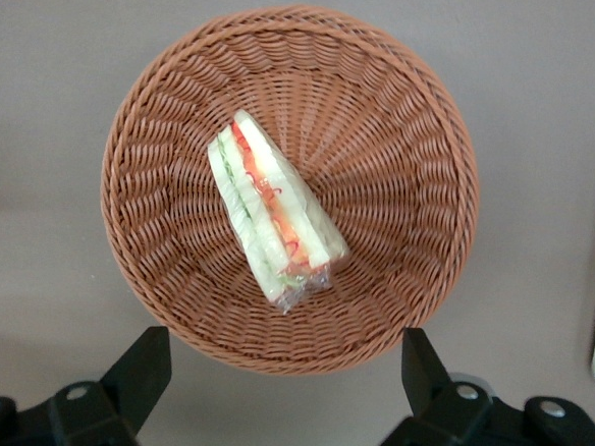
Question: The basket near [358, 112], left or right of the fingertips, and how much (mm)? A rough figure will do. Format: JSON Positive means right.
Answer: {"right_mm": 46}

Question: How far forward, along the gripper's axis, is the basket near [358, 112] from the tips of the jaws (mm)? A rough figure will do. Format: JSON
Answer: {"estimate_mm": 184}

